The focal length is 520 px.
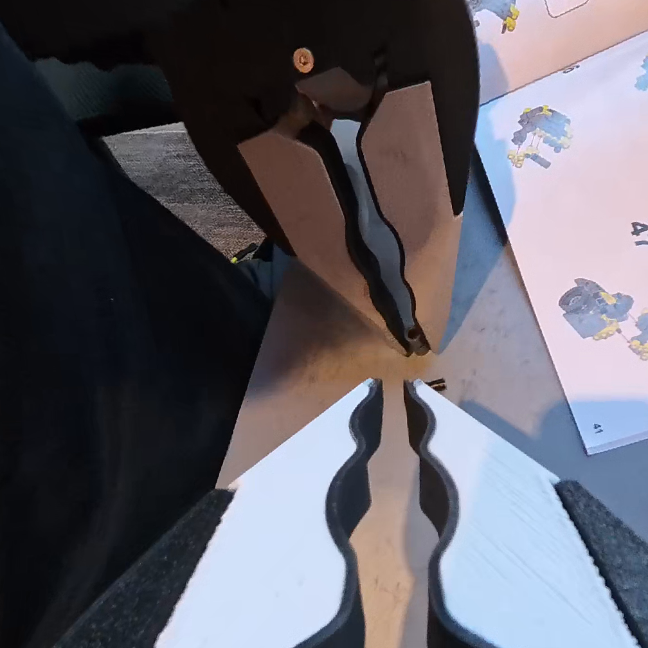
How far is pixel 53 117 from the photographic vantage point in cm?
26.9

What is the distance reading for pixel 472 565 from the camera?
71mm

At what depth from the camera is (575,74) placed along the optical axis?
250 mm

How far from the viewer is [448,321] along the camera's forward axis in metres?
0.235

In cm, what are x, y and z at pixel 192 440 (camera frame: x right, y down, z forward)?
(-6.1, 5.8, 25.0)

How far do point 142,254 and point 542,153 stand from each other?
191mm

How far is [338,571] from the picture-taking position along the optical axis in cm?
7.2

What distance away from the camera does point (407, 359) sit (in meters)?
0.235

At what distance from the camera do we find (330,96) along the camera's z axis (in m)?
0.184

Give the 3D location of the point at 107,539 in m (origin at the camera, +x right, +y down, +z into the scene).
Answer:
(-0.090, 0.092, 0.217)

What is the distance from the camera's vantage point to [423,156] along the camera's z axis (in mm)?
175

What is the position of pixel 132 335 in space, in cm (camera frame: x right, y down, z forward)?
(-8.3, 1.0, 24.8)

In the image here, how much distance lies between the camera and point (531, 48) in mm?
267
